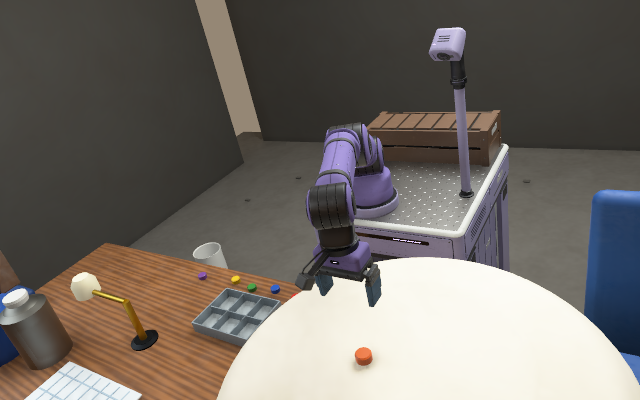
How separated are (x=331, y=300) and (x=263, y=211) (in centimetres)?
282.4

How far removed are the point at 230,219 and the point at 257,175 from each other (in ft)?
2.636

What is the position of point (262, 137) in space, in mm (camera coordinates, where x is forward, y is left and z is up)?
(5606, 667, 725)

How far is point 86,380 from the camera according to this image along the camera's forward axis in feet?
5.320

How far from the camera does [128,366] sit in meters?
1.654

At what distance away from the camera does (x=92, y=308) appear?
6.576ft

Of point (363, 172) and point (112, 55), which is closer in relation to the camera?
point (363, 172)

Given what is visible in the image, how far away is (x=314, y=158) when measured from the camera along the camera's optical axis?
4.743 metres

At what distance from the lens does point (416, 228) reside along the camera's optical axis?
62.48 inches

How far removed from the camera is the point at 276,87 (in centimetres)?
501.8

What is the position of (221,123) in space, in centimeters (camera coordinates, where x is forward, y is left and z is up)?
(469.4, 95.7, 74.3)

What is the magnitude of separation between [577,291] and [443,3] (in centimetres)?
241.1

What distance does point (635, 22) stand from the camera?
10.589 ft

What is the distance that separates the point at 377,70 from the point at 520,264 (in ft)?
7.519

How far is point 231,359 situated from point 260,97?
3975 millimetres

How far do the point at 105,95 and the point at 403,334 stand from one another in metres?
3.327

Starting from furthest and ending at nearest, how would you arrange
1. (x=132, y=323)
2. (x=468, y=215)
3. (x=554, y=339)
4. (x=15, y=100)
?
(x=15, y=100)
(x=132, y=323)
(x=468, y=215)
(x=554, y=339)

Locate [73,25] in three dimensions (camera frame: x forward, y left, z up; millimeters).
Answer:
(3385, 1726, 1222)

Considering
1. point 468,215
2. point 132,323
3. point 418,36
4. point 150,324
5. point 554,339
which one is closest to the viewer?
point 554,339

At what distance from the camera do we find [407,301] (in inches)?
44.88

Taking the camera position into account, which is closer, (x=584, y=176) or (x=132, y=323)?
(x=132, y=323)

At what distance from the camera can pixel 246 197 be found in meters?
4.281

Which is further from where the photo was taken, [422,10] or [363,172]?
[422,10]
